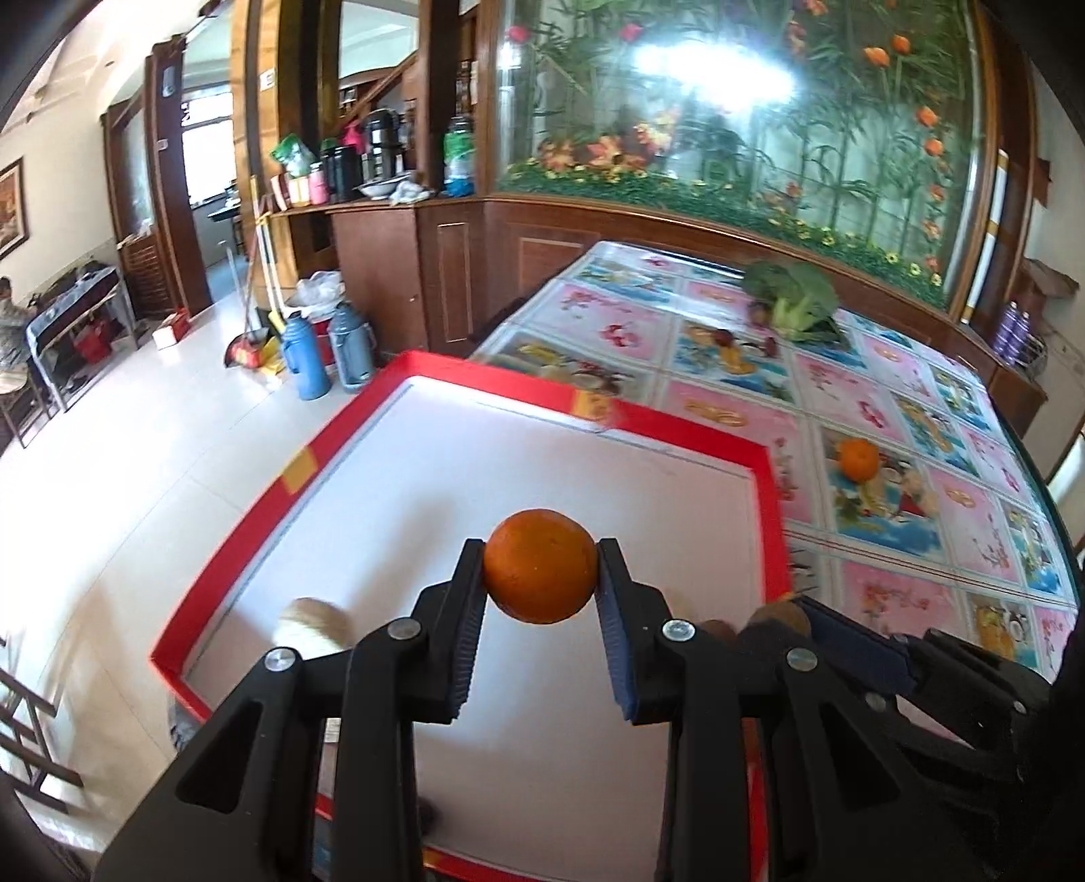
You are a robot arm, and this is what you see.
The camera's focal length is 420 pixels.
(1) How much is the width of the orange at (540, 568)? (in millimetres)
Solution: 30
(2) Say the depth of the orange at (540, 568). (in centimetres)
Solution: 10.2
